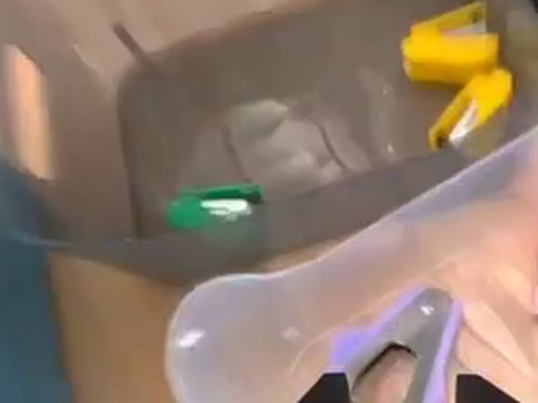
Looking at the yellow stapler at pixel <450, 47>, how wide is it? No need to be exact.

4 cm

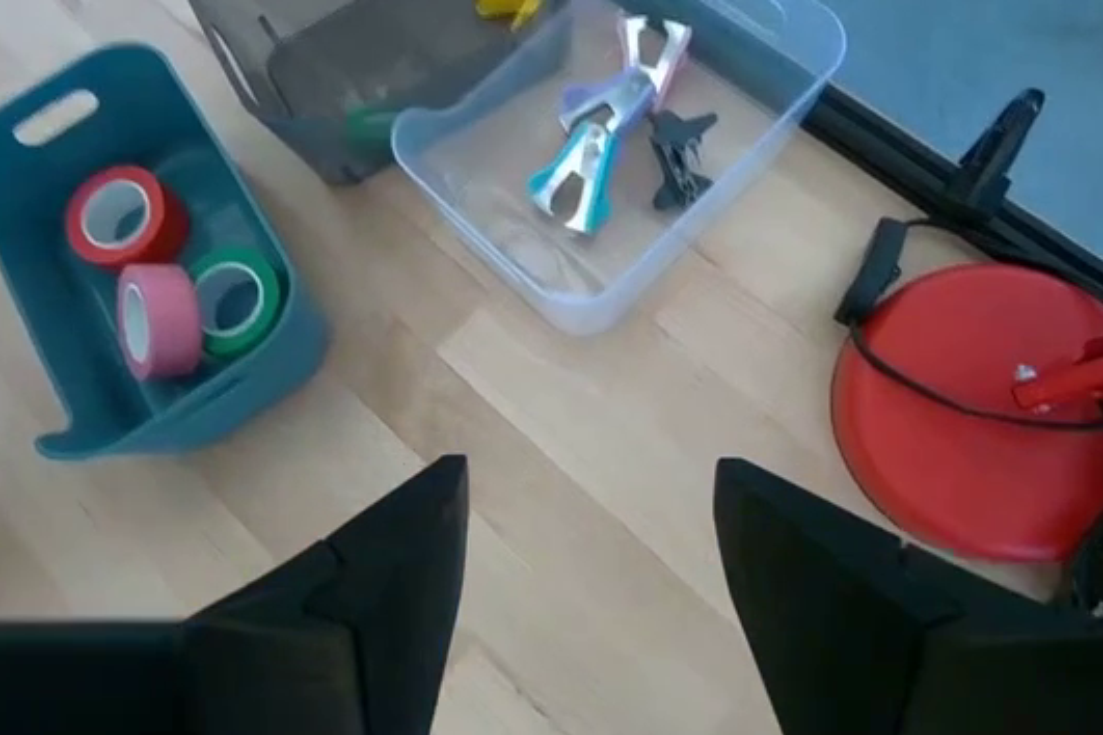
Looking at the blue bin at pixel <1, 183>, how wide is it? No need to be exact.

14 cm

